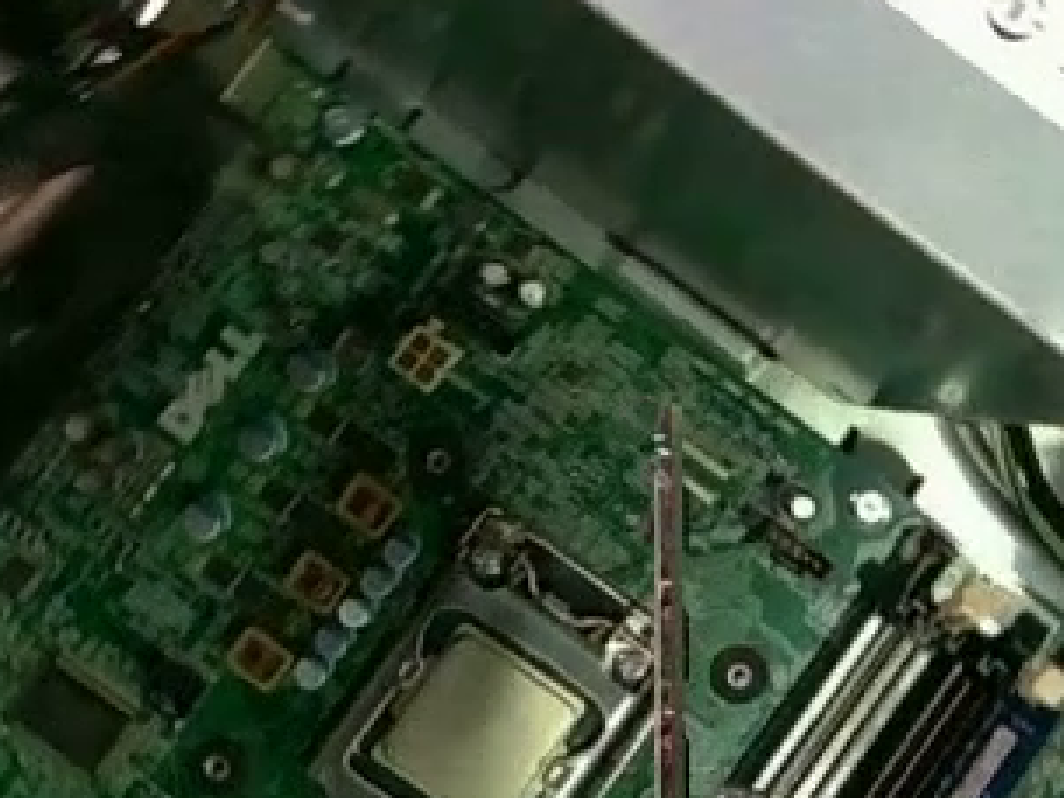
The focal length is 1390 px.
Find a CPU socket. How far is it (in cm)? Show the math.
Position in the image: (470, 754)
Edges: (401, 647), (590, 785)
Apparent size = √((590 - 401)² + (785 - 647)²) = 234 px
Actual size ≈ 4.7 cm
Distance from the camera = focal length · actual size / apparent size = 1390 · 4.7 / 234 = 27.9 cm
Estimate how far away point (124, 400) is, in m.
0.278
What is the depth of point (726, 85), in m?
0.143
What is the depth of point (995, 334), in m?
0.157
